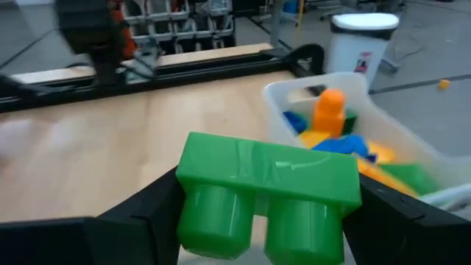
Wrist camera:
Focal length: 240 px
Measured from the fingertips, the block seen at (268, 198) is 1.1 inches away.
